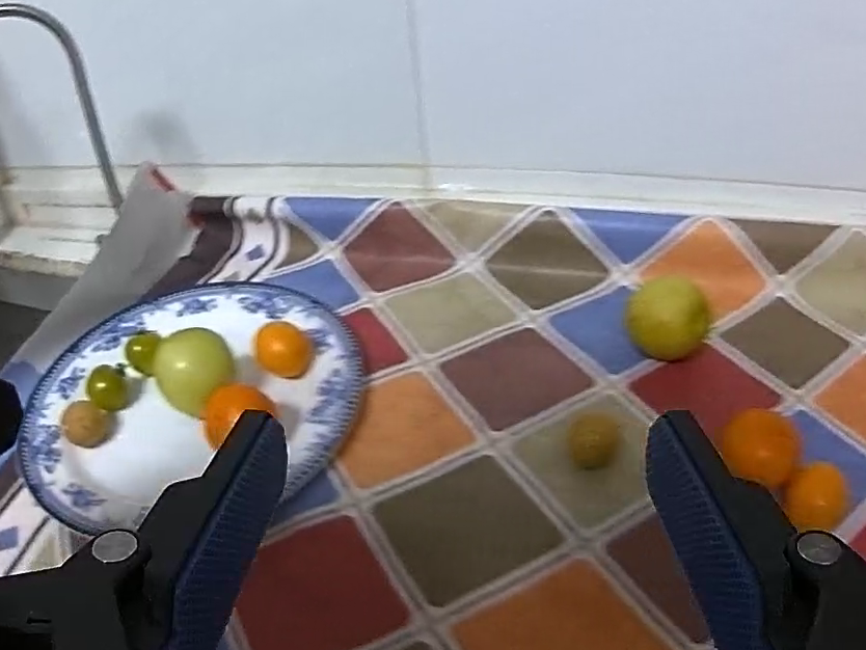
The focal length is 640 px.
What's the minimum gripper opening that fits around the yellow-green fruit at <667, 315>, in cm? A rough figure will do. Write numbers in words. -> Five centimetres
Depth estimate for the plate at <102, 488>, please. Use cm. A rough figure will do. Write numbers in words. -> Twenty-eight centimetres
